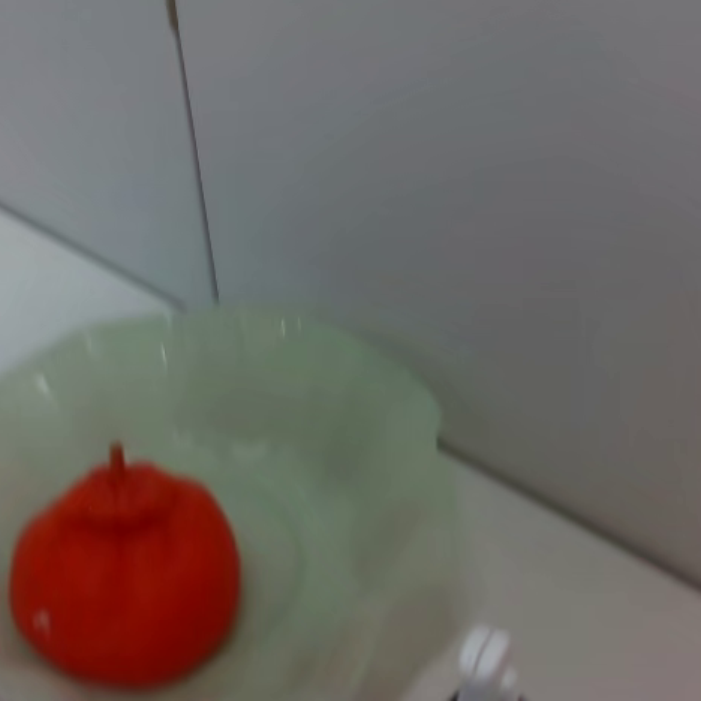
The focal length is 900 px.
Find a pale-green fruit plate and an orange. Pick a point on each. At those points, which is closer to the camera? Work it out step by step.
Pale-green fruit plate: at (381, 433), depth ≈ 39.8 cm
Orange: at (126, 583), depth ≈ 32.8 cm
Compare the depths: 32.8 < 39.8
Answer: orange
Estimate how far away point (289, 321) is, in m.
0.431
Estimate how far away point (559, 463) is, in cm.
39.5
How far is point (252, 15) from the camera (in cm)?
38.5
